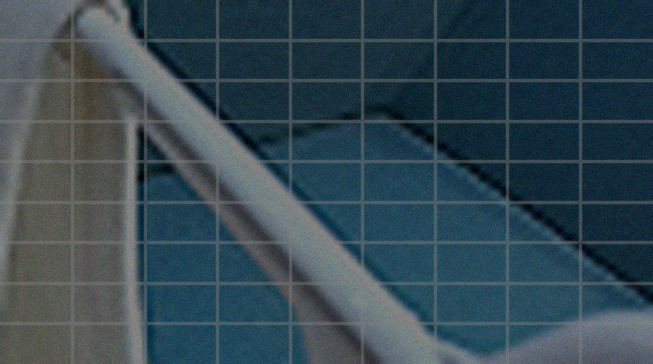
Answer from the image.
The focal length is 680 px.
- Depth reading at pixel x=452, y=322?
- Somewhere near 0.66 metres.
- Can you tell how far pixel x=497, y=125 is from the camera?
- About 0.82 metres from the camera.
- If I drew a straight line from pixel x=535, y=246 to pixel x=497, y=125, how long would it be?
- Straight line: 0.15 metres.
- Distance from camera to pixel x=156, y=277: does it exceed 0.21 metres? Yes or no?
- yes
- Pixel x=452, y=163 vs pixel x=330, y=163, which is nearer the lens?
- Going with pixel x=330, y=163.
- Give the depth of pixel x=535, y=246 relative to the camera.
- It's about 0.84 metres away.
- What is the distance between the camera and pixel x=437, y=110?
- Around 0.83 metres.
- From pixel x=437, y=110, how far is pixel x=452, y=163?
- Estimated: 0.07 metres.
